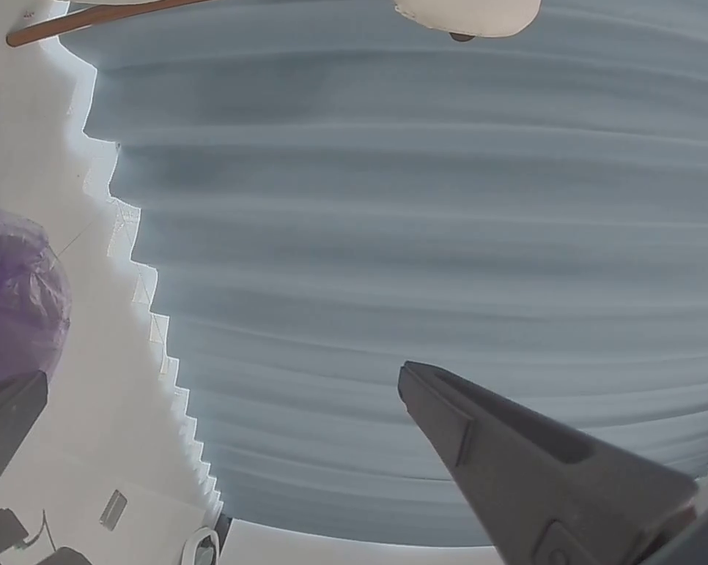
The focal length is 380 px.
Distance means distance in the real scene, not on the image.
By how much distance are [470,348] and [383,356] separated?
221 millimetres

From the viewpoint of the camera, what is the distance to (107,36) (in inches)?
19.07

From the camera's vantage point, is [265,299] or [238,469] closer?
[265,299]

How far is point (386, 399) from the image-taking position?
1183 millimetres

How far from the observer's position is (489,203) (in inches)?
28.57

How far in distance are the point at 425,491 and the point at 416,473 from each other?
7.47 inches

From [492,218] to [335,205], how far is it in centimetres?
29.8

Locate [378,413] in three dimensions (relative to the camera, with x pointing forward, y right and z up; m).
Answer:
(1.236, 0.088, -0.406)

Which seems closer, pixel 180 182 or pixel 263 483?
pixel 180 182

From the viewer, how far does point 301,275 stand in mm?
864

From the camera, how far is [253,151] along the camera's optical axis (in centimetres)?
71.8

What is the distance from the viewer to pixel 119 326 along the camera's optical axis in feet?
2.958

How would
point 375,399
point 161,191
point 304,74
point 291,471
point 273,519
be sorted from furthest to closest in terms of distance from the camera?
point 273,519
point 291,471
point 375,399
point 161,191
point 304,74

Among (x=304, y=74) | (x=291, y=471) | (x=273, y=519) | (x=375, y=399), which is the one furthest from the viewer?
(x=273, y=519)

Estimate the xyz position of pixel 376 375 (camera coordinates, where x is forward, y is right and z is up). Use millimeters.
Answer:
(1107, 67, -256)

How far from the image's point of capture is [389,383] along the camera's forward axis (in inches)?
44.72

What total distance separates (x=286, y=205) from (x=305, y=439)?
38.91 inches

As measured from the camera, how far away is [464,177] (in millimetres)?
719

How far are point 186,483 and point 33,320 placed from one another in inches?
59.10

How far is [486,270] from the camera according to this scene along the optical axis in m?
0.881

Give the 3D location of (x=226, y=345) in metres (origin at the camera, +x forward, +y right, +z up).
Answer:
(1.087, -0.358, -0.193)

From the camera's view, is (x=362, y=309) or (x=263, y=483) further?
(x=263, y=483)

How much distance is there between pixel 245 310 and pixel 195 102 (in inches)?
22.79
